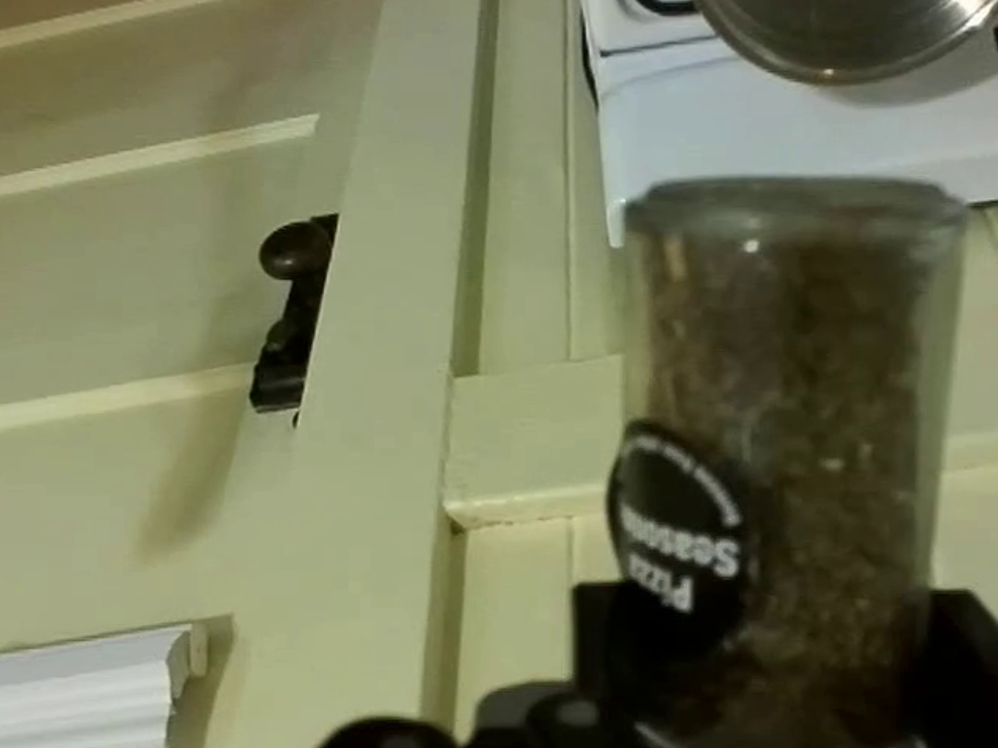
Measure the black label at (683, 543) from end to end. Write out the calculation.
Real size ≈ 2.8 cm
Opposite edges: (649, 421), (712, 642)
Size in the image = √((712 − 649)² + (642 − 421)²) = 230 px
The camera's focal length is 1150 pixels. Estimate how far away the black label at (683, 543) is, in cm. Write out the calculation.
Depth = focal length × real size / size in the image = 1150 × 2.8 / 230 = 14.0 cm
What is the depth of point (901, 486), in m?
0.136
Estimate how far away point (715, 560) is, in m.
0.138
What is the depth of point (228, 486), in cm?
82.3
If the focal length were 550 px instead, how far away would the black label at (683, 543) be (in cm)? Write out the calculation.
Depth = focal length × real size / size in the image = 550 × 2.8 / 230 = 6.7 cm
